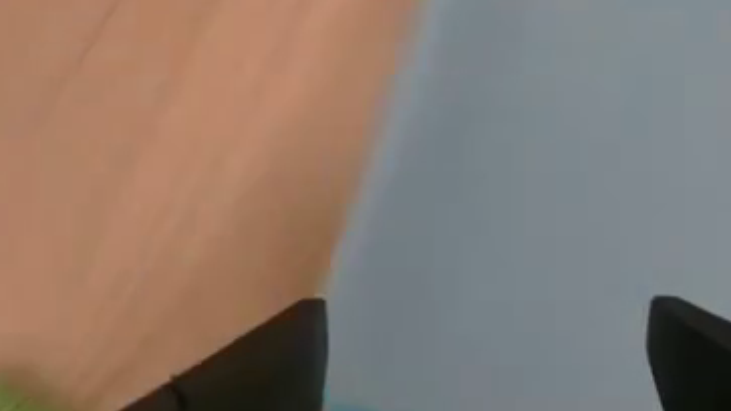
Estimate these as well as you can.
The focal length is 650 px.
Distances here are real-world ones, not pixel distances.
direct distance pixel (570, 69)–pixel (683, 337) - 4.0 inches
spatial distance pixel (421, 385) to pixel (476, 285) - 1.1 inches
estimated depth of pixel (280, 15) - 6.5 inches
measured depth of pixel (421, 385) - 6.5 inches
pixel (333, 150) camera range - 6.5 inches
pixel (77, 111) depth - 6.3 inches
pixel (570, 69) camera range - 6.8 inches
viewer distance to pixel (476, 285) - 6.6 inches
